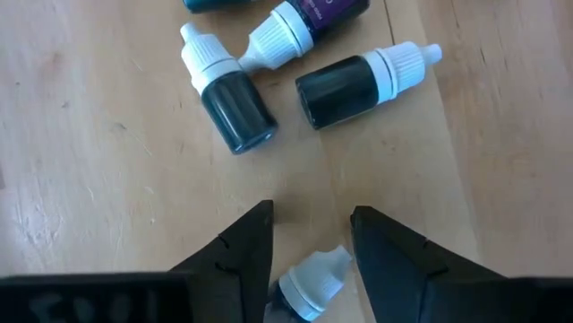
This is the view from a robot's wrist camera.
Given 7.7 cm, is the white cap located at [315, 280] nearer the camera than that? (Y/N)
N
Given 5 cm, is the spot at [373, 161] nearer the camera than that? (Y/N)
N
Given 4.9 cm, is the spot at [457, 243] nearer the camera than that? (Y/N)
N
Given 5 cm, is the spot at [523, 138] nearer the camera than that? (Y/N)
N
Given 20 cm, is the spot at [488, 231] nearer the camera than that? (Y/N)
Y
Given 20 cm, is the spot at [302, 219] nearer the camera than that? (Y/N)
Y
